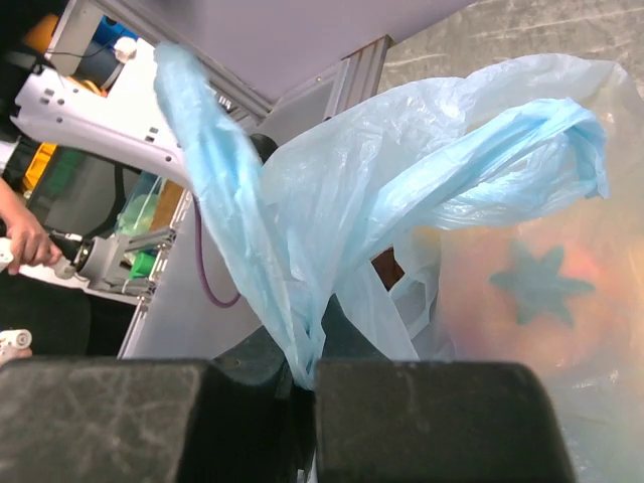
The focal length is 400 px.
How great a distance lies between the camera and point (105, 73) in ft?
7.731

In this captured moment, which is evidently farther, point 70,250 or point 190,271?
point 70,250

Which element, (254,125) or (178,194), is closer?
(254,125)

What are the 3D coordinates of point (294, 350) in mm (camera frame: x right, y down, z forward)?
(-7, 23, 81)

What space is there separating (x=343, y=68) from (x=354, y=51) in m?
0.030

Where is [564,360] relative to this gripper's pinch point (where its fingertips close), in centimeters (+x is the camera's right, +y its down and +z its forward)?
(14.7, 5.5, 8.8)

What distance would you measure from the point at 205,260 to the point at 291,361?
26.18 inches

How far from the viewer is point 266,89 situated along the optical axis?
748mm

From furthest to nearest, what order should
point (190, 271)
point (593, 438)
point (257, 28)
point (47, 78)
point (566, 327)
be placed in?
point (190, 271)
point (257, 28)
point (47, 78)
point (566, 327)
point (593, 438)

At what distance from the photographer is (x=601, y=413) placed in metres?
0.221

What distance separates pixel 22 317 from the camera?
2.952ft

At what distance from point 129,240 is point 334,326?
1.090 meters

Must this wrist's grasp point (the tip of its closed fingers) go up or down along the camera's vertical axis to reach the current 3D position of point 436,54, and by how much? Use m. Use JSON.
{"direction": "up", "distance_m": 0.242}

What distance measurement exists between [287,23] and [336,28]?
3.04 inches

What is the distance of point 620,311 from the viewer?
0.753ft

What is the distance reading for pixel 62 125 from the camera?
14.76 inches

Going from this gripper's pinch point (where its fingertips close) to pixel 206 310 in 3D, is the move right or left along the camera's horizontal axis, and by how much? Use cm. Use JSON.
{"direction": "left", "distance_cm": 19.0}

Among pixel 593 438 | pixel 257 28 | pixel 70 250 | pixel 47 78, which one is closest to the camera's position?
pixel 593 438

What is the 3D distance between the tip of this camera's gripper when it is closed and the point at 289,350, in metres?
0.068

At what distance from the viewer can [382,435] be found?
3.0 centimetres

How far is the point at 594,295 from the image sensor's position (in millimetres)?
239

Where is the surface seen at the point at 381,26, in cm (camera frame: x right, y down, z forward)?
(7.5, -30.4, 56.1)

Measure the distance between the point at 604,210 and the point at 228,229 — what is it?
0.266 metres

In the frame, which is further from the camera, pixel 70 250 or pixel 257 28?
pixel 70 250

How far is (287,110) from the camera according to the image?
716mm

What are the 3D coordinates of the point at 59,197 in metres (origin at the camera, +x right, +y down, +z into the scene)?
(-1.300, -0.201, 1.886)

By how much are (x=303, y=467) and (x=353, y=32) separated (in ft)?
2.019
